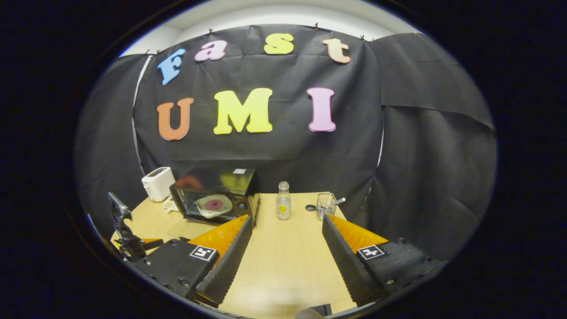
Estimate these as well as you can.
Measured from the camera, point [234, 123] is 76.9 centimeters away.
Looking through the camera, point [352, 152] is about 82.9 centimeters away.
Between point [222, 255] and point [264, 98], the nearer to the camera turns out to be point [222, 255].
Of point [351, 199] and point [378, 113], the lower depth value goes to point [378, 113].
